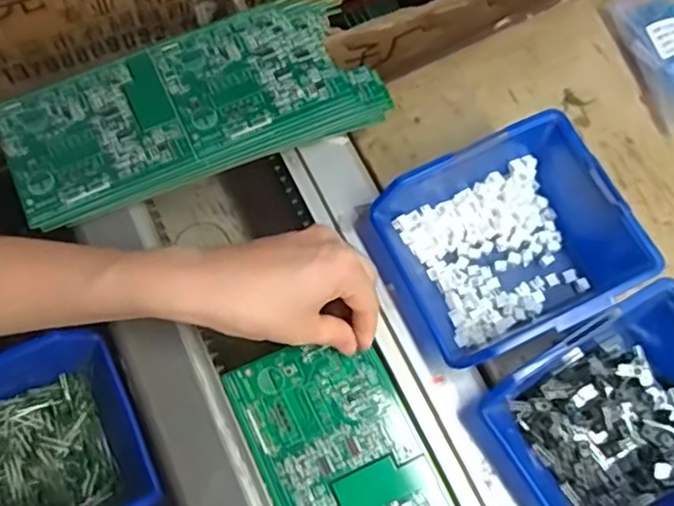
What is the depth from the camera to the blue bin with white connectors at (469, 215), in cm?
40.7
